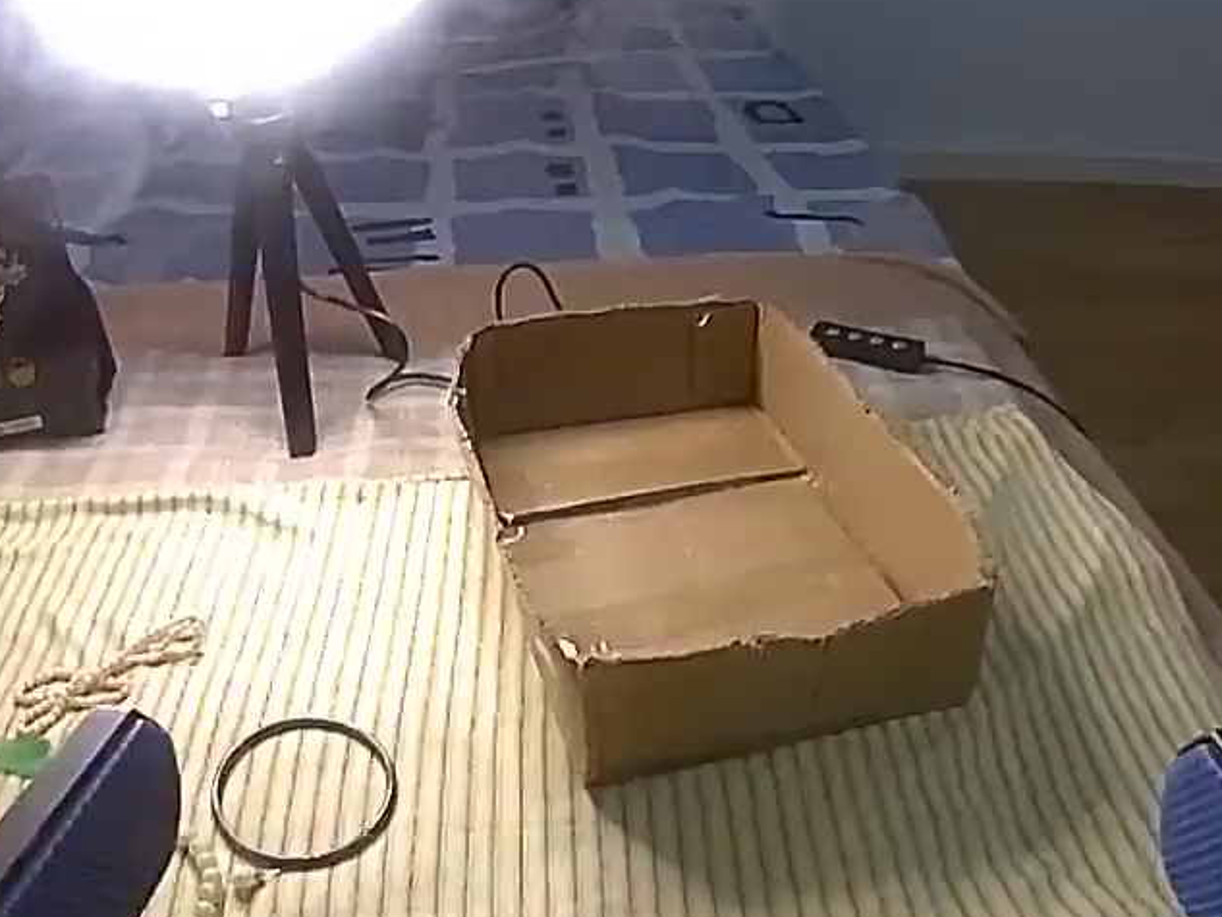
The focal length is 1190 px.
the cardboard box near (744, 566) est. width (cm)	18.7
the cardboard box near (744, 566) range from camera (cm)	52.5
